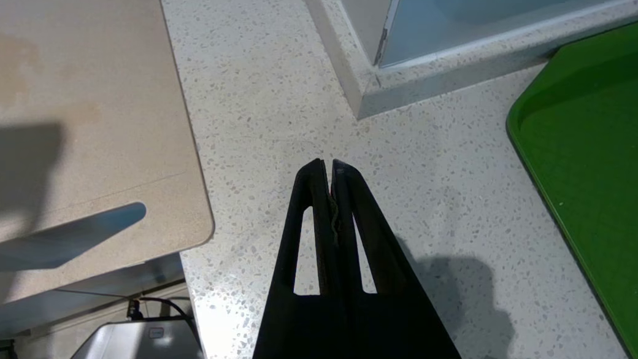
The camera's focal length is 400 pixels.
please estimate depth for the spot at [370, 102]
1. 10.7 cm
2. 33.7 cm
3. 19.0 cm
2.

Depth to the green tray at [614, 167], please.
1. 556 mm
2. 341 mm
2.

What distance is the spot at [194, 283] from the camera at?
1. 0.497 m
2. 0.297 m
2.

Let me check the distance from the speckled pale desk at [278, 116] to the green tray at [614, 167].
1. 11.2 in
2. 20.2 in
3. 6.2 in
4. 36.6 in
1.

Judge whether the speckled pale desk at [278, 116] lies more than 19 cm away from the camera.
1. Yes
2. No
1.

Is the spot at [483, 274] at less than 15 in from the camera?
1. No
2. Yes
2.

